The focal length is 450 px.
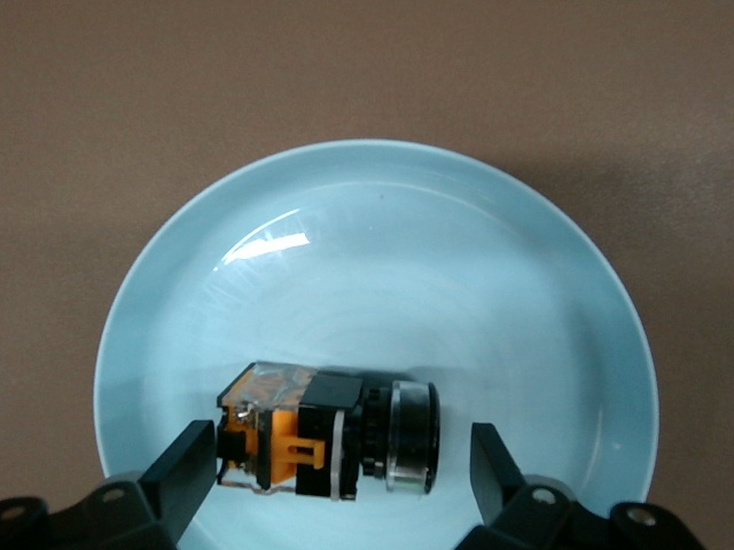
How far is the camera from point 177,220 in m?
0.141

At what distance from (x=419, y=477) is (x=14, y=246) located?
0.552ft

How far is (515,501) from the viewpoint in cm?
10.5

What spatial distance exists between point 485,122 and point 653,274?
7.8 cm

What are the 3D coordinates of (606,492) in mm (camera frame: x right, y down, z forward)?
(79, 71, 147)

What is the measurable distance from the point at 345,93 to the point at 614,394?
0.135 meters

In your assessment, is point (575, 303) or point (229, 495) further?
point (229, 495)

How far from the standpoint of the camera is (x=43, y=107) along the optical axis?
0.520 feet

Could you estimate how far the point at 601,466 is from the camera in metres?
0.149

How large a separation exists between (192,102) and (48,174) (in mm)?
61

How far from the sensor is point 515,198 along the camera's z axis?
0.442ft

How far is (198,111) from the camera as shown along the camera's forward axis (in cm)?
15.5

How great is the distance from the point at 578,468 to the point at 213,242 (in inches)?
5.82

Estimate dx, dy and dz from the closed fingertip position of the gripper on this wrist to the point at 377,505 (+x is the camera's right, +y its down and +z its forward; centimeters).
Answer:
(1.3, 2.2, 0.0)

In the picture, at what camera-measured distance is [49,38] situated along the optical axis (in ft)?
0.510

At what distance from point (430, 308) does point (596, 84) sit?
0.092 metres

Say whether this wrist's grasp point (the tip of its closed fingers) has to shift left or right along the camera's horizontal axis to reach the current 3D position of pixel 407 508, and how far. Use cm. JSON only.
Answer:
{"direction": "right", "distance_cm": 2.4}

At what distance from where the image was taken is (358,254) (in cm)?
15.2

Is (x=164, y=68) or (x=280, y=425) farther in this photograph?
(x=164, y=68)

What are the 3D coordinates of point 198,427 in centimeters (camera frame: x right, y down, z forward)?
(-5.6, 4.8, 14.4)

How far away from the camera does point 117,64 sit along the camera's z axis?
155 millimetres

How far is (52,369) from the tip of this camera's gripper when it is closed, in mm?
117

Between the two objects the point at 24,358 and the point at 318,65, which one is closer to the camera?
the point at 318,65

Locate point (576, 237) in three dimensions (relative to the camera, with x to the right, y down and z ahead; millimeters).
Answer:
(62, -13, 133)

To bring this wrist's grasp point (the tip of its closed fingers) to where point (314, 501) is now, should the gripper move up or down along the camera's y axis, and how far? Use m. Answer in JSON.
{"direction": "down", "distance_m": 0.021}
